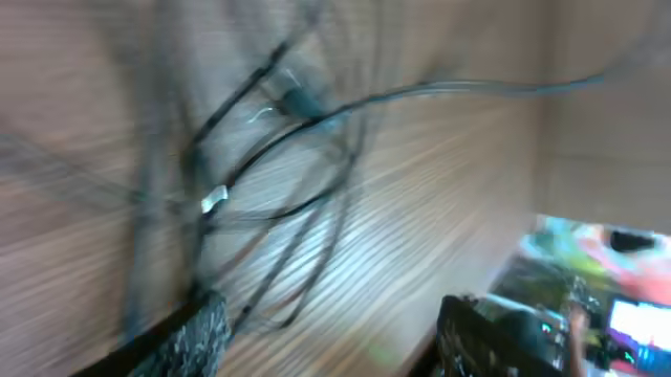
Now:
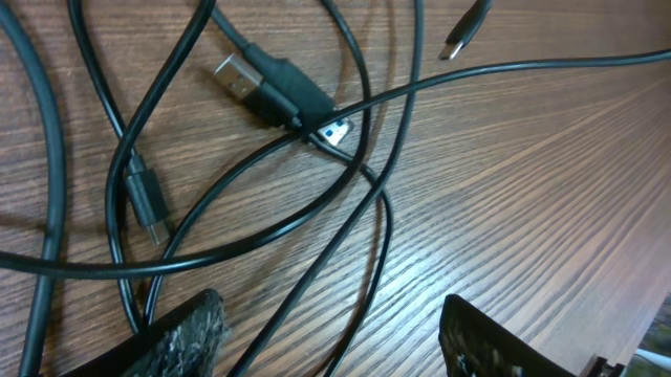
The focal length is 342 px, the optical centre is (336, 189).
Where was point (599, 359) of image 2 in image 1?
[466, 295]
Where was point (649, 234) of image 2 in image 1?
[510, 208]
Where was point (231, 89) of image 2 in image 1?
[265, 92]
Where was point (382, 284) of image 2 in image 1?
[341, 237]
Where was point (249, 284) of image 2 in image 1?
[261, 233]
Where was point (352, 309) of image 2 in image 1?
[322, 253]
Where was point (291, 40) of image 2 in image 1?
[303, 54]
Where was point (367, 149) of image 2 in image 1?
[342, 139]
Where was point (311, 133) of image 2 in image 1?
[312, 127]
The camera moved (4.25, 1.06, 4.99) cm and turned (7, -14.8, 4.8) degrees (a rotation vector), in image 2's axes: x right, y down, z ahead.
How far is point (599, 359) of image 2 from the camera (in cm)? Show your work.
Same point in image 1: (466, 295)
Lens distortion: small
Without the rotation = (466, 295) rotated by (-7, 14.8, -4.8) degrees = (604, 346)
Disparity in y = 346 - 359 = -13 px
Pixels from centre = 346 - 189 = 157 px
Depth = (focal length * move down - pixels from centre * move ahead) / disparity = (342 * 1.06 - 157 * 4.99) / (-13) = (362.52 - 783.43) / (-13) = -420.91 / (-13) = 32.4 cm
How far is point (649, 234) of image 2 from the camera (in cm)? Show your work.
Same point in image 1: (510, 208)
Lens distortion: small
Without the rotation = (510, 208) rotated by (-7, 14.8, -4.8) degrees = (648, 236)
Disparity in y = 236 - 234 = 2 px, too small to triangulate
Depth by eye ≈ 39.4 cm
